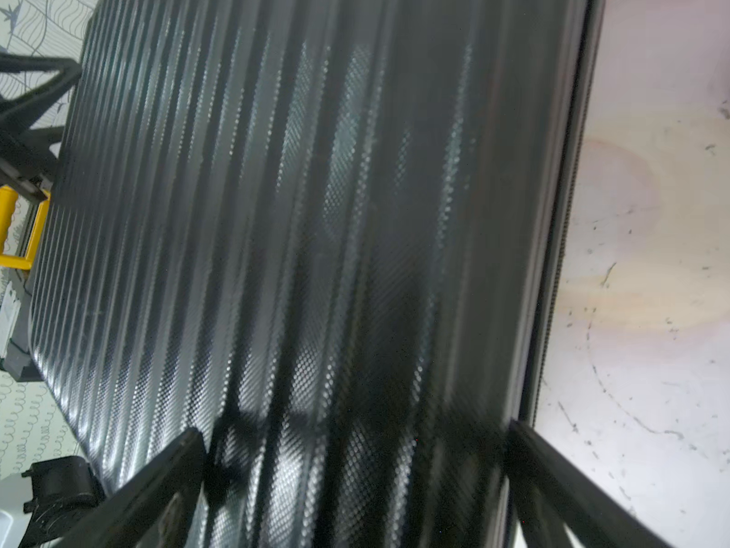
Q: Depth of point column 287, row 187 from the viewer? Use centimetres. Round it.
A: 9 cm
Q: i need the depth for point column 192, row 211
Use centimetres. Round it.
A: 12 cm
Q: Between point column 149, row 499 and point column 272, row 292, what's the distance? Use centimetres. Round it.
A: 5 cm
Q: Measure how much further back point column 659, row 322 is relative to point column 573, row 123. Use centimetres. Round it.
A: 13 cm
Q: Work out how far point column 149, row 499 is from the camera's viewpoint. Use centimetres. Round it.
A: 7 cm
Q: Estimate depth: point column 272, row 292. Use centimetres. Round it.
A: 9 cm
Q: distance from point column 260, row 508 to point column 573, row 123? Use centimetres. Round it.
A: 13 cm
